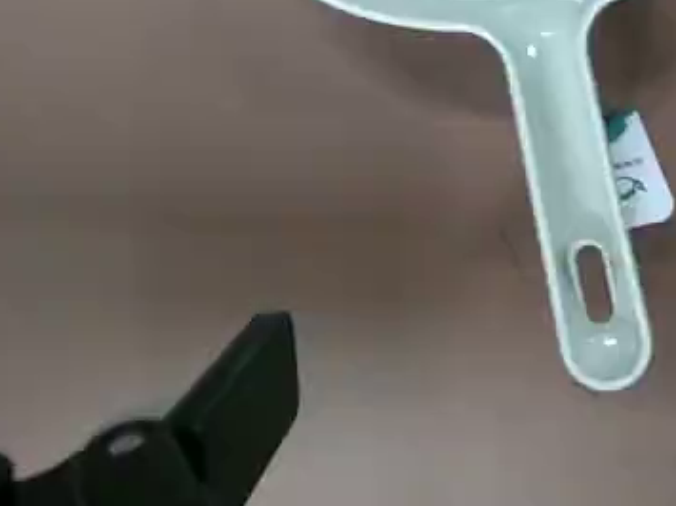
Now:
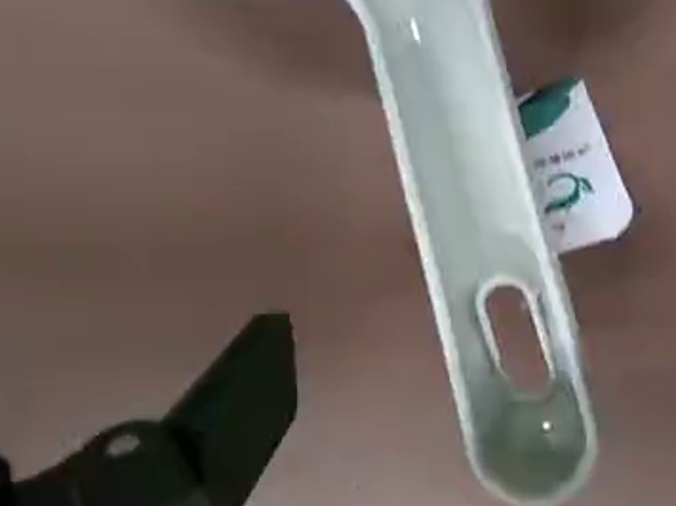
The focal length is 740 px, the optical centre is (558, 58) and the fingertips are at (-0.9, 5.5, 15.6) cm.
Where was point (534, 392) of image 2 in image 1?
[603, 320]
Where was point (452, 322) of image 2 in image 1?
[555, 267]
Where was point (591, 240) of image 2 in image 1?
[643, 223]
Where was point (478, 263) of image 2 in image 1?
[572, 230]
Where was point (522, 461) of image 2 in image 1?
[598, 361]
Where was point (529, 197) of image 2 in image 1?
[611, 186]
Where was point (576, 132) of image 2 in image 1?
[632, 148]
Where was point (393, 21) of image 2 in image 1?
[523, 59]
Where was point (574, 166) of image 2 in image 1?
[631, 171]
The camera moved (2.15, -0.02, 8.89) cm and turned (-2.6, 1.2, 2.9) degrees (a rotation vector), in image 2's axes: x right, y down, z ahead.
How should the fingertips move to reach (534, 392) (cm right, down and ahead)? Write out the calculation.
Match in image 1: (603, 320)
Lens distortion: small
With the camera's turn undone = (603, 320) rotated by (2.6, -1.2, -2.9) degrees = (599, 280)
Parallax in y = 280 - 392 = -112 px
Pixels from centre = 280 - 58 = 222 px
Depth = (focal length * move down - pixels from centre * move ahead) / parallax = (740 * (-0.02) - 222 * 8.89) / (-112) = (-14.8 - 1973.58) / (-112) = -1988.38 / (-112) = 17.8 cm
Right of the camera = (x - centre x) * depth / focal length = (534 - 558) * 17.8 / 740 = -0.6 cm
Down from the camera = (y - centre y) * depth / focal length = (392 - 58) * 17.8 / 740 = 8.0 cm
From the fingertips = (right, down, depth) - fingertips = (-0.6, 8.0, 17.8) - (-0.9, 5.5, 15.6) = (0.3, 2.5, 2.2) cm
Is that point where the fingertips would close? no
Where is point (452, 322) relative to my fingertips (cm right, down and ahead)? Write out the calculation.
Match in image 1: (555, 267)
Lens distortion: small
With the camera's turn undone = (555, 267) rotated by (2.6, -1.2, -2.9) degrees = (549, 231)
Parallax in x = 549 - 452 = 97 px
Pixels from centre = 549 - 558 = -9 px
Depth = (focal length * move right - pixels from centre * move ahead) / parallax = (740 * 2.15 - (-9) * 8.89) / 97 = (1591 - (-80.01)) / 97 = 1671.01 / 97 = 17.2 cm
Right of the camera = (x - centre x) * depth / focal length = (452 - 558) * 17.2 / 740 = -2.5 cm
Down from the camera = (y - centre y) * depth / focal length = (322 - 58) * 17.2 / 740 = 6.1 cm
From the fingertips = (right, down, depth) - fingertips = (-2.5, 6.1, 17.2) - (-0.9, 5.5, 15.6) = (-1.6, 0.6, 1.6) cm
Is that point where the fingertips would close? no
